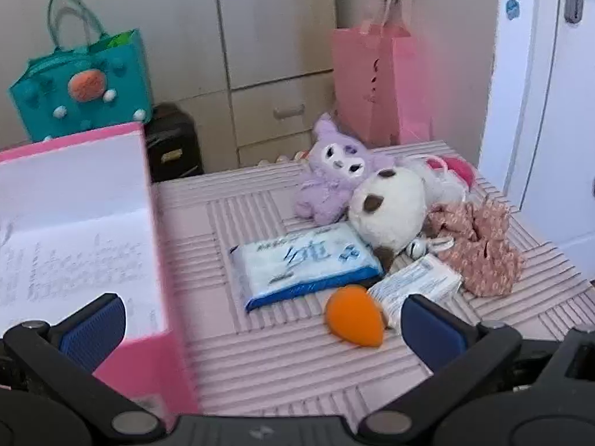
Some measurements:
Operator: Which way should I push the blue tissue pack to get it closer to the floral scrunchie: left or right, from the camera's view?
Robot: right
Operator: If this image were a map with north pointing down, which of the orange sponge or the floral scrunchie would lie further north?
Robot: the orange sponge
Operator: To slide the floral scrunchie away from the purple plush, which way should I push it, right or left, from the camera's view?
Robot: right
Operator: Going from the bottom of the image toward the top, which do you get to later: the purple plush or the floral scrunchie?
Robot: the purple plush
